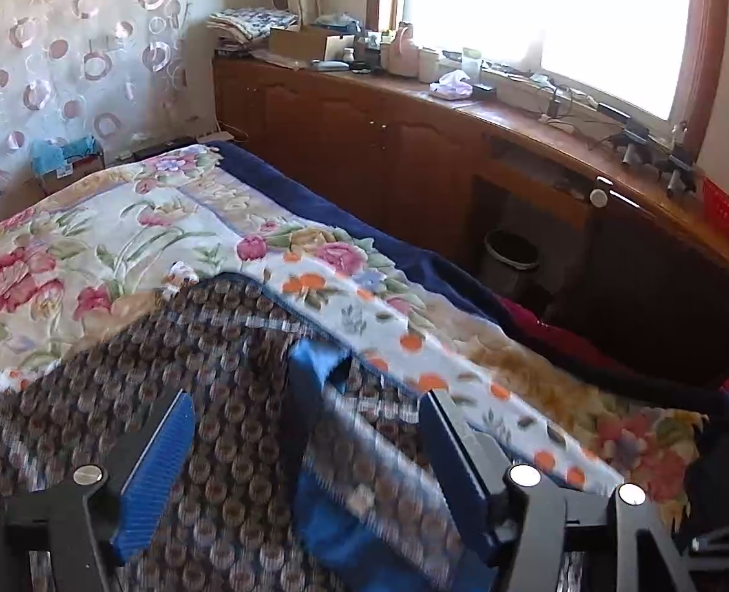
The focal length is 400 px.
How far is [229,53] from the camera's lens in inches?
64.42

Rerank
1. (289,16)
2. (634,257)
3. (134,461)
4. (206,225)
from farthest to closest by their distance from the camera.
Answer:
(289,16) → (206,225) → (634,257) → (134,461)

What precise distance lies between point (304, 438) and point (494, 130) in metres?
1.115

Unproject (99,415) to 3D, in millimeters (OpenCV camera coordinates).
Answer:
(-184, 86, 229)

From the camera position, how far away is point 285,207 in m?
1.002

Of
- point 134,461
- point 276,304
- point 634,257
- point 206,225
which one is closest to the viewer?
point 134,461

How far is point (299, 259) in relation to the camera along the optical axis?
417 millimetres

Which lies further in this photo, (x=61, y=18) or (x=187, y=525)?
(x=61, y=18)

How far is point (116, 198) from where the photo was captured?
95.0 cm

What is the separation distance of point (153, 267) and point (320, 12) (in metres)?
1.575

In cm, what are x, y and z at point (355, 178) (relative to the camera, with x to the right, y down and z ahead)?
(-2.7, -45.2, 150.6)

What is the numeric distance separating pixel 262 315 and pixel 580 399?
0.529 metres

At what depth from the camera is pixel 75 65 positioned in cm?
117.1

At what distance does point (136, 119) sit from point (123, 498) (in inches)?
77.92

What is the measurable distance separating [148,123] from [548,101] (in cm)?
173.2

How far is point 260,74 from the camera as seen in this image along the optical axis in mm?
1546

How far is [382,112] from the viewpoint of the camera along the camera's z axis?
1.299 metres

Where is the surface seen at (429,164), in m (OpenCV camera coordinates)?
(0.226, -0.438, 1.287)

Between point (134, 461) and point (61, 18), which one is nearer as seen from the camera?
point (134, 461)

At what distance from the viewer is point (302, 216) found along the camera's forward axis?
0.982 metres

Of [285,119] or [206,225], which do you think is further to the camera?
[285,119]

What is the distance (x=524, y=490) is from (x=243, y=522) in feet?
0.643

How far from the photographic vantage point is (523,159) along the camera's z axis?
3.671 ft
